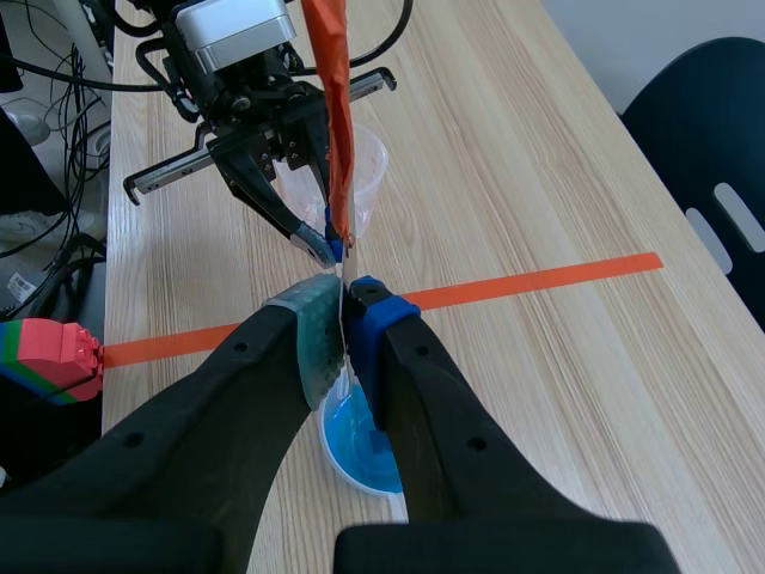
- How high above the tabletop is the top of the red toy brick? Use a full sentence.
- Measured up from the tabletop, the highest point of the red toy brick is at 2 in.
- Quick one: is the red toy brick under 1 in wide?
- no
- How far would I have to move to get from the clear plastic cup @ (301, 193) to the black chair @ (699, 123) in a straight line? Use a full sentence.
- Taking depth into account, the clear plastic cup @ (301, 193) and the black chair @ (699, 123) are 22 in apart.
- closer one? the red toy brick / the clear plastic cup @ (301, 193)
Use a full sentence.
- Of the red toy brick and the clear plastic cup @ (301, 193), the camera is closer to the red toy brick.
